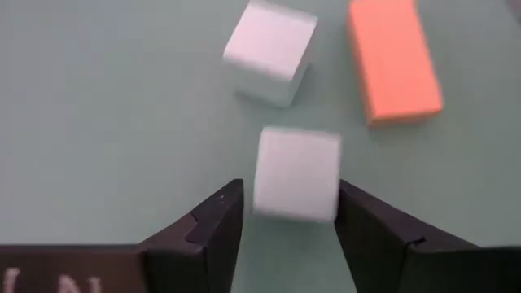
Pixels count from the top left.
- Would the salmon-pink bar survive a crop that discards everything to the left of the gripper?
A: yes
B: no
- A: yes
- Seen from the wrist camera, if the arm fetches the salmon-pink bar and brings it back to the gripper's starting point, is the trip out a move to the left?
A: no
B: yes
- A: no
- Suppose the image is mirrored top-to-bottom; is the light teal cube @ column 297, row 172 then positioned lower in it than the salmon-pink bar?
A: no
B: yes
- A: no
